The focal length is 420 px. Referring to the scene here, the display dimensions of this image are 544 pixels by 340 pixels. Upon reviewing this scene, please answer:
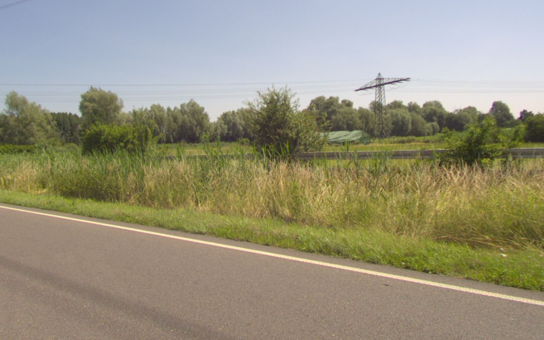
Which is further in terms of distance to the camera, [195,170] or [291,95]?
[291,95]

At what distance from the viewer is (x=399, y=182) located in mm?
9423

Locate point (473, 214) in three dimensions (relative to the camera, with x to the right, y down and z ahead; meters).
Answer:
(3.18, 0.68, 7.20)

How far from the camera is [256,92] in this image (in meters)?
19.5

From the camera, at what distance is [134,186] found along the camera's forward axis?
1261 cm

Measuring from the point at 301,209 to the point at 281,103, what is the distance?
36.7 ft

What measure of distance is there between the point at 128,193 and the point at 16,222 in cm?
351

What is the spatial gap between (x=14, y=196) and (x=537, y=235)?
14616 millimetres

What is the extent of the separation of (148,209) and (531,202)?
7663mm

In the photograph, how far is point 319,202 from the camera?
8.52 m

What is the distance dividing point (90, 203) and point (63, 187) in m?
3.39

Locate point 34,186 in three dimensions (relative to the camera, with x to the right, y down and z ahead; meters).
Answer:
(-9.61, 0.69, 16.05)

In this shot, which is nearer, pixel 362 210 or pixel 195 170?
pixel 362 210

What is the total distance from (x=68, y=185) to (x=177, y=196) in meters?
5.38

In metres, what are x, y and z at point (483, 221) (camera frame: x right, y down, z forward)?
(3.26, 0.77, 7.07)

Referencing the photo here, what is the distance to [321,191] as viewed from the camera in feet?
32.9

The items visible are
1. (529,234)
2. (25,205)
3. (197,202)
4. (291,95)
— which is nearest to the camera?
(529,234)

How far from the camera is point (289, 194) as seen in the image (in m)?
9.36

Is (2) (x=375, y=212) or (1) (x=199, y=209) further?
(1) (x=199, y=209)

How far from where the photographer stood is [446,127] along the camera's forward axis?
52.3 ft

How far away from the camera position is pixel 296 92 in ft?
60.3

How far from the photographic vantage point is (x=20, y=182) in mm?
16670

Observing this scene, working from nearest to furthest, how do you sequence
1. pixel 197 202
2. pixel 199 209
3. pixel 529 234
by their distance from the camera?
pixel 529 234 < pixel 199 209 < pixel 197 202
